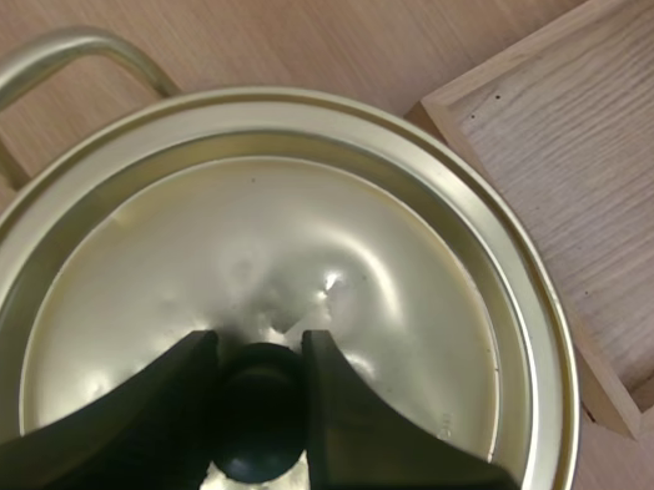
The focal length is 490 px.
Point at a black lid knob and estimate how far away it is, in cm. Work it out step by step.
Position in the image: (257, 410)
Edge pixels: (237, 482), (285, 348)
Apparent size = sqrt((285 - 237)**2 + (482 - 348)**2) = 142 px
Real size ~ 3.3 cm
Distance = focal length * real size / apparent size = 490 * 3.3 / 142 = 11.4 cm
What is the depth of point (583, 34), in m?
0.220
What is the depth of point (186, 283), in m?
0.138
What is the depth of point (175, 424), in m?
0.092
